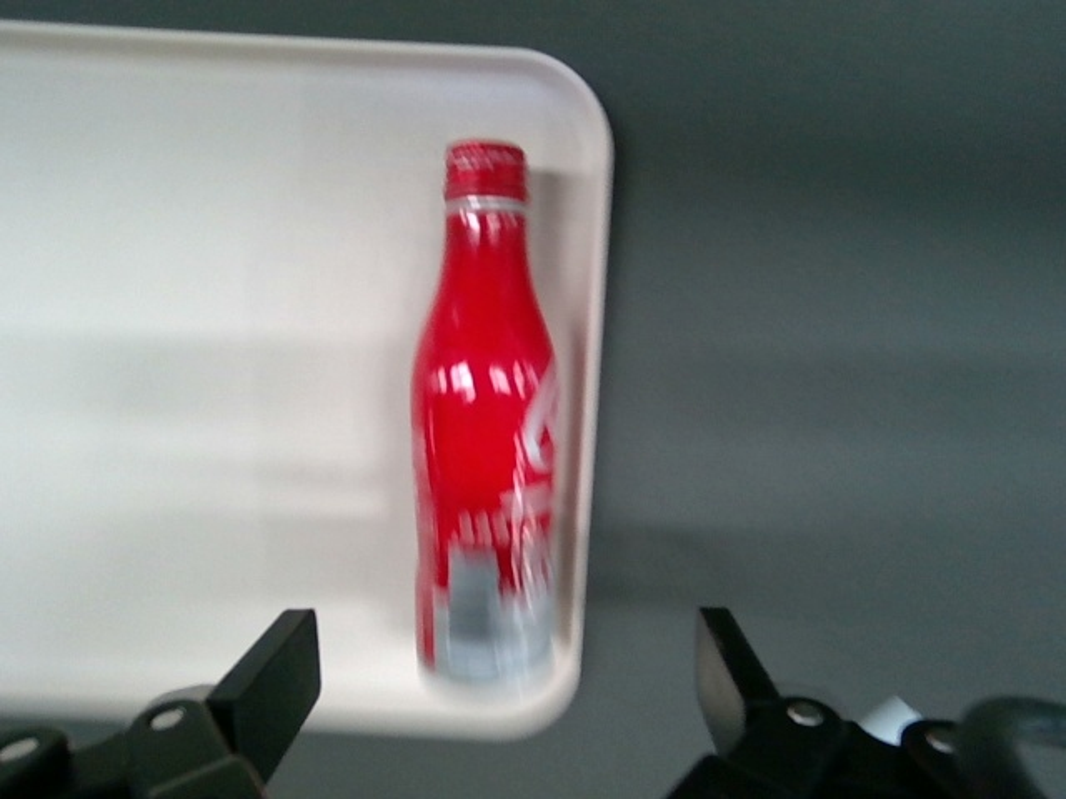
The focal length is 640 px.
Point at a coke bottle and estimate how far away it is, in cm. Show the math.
Pixel: (483, 382)
Edge pixels: (484, 140), (484, 679)
Size in pixels = 679 - 140 = 539 px
True size ~ 18.9 cm
Distance = focal length * true size / size in pixels = 640 * 18.9 / 539 = 22.4 cm
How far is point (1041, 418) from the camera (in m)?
0.257
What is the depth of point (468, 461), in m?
0.215
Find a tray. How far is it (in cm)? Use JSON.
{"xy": [224, 208], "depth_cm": 24.3}
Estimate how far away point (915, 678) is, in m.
0.277
